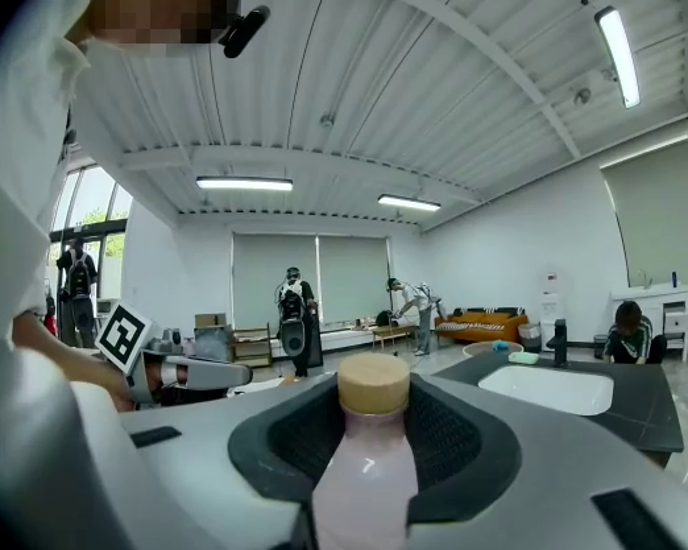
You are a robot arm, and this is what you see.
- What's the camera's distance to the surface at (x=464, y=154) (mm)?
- About 2173 mm.
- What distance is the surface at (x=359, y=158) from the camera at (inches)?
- About 96.1 in.
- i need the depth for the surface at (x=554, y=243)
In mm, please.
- About 2035 mm.
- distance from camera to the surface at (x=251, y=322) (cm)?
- About 392.0 cm.
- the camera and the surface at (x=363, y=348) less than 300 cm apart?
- No.
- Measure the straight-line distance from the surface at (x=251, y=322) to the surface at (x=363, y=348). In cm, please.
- About 238.5 cm.
